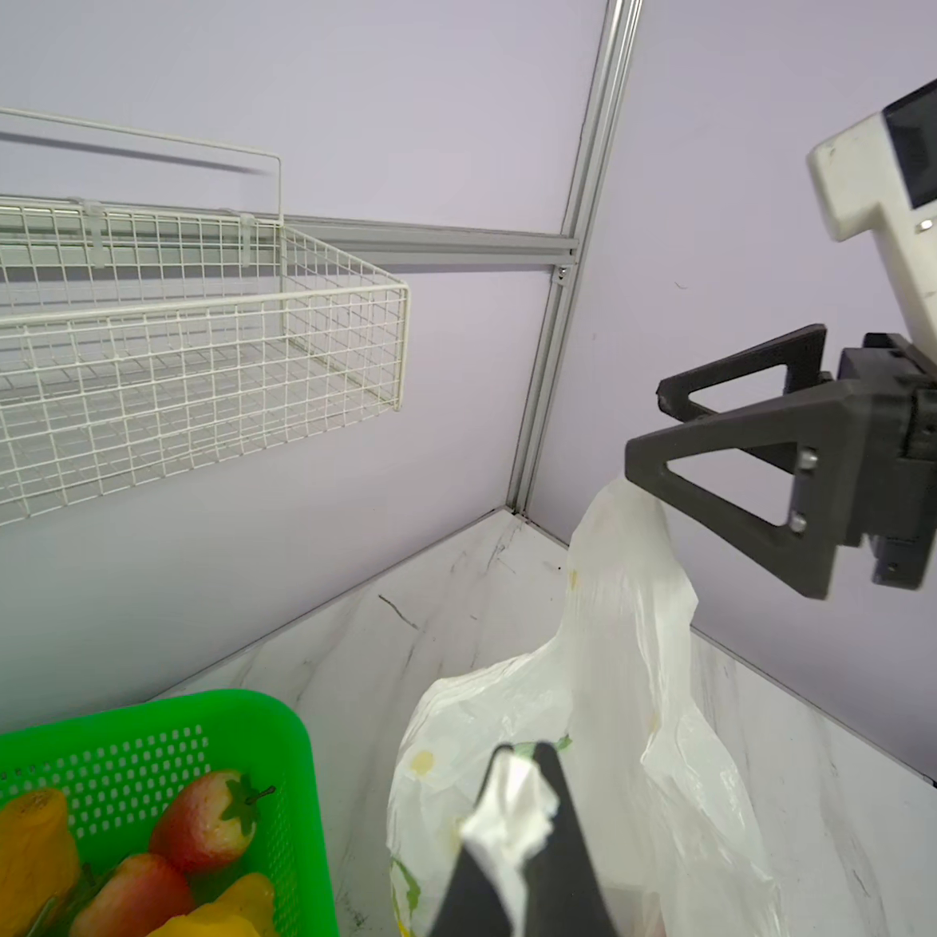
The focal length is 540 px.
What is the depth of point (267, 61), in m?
0.373
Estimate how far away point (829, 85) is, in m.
0.546
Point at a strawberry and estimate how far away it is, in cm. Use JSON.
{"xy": [208, 826], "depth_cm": 36.8}
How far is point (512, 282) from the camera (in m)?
0.696
